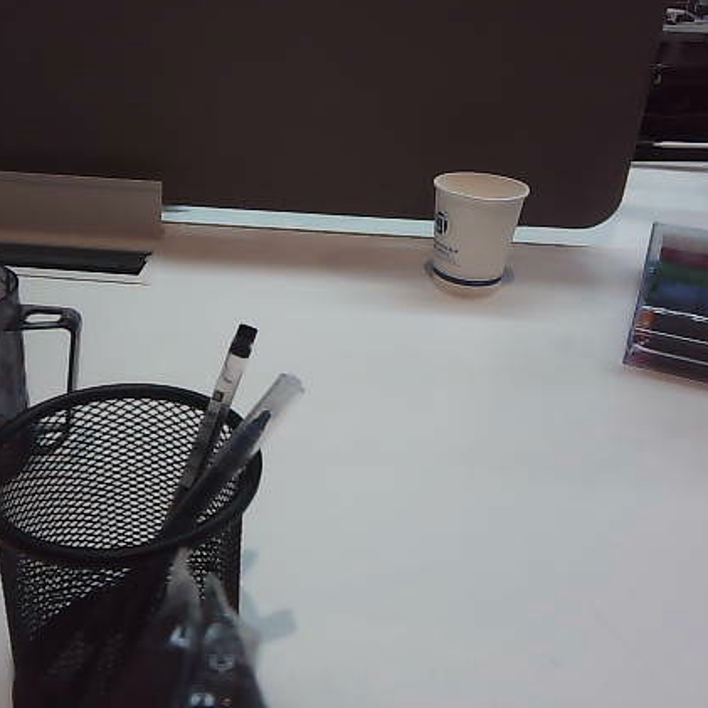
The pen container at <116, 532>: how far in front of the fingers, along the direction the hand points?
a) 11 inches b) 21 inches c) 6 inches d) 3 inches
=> c
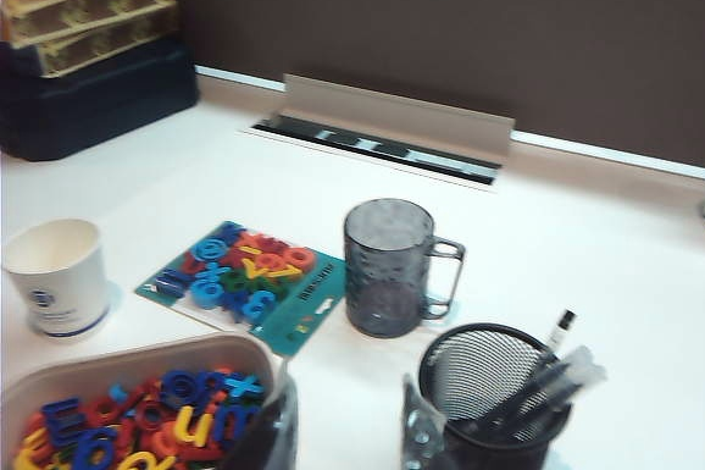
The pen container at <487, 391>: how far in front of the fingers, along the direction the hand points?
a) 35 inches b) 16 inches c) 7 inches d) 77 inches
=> c
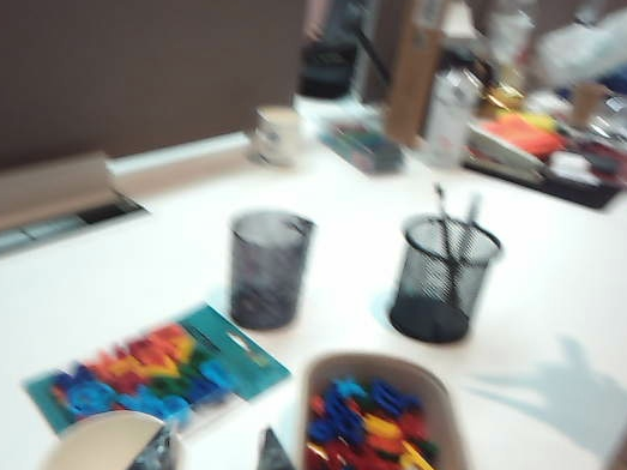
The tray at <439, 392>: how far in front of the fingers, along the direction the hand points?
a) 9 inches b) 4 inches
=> a
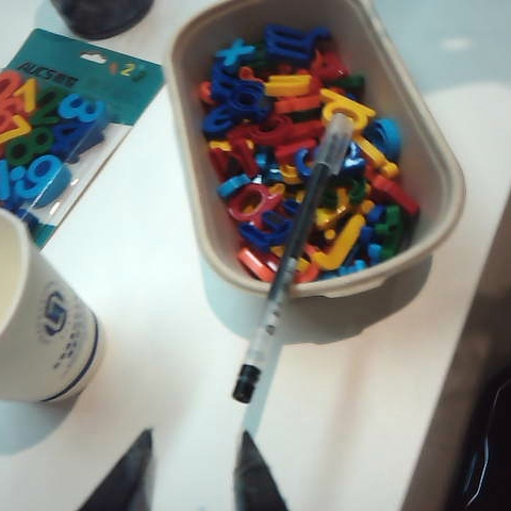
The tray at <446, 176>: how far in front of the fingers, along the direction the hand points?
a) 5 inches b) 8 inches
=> a
